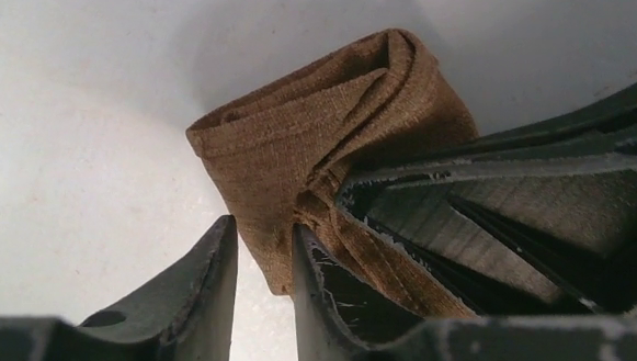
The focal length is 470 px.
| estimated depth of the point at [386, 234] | 15.1 centimetres |
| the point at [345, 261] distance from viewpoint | 17.5 centimetres |
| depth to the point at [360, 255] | 17.3 centimetres |
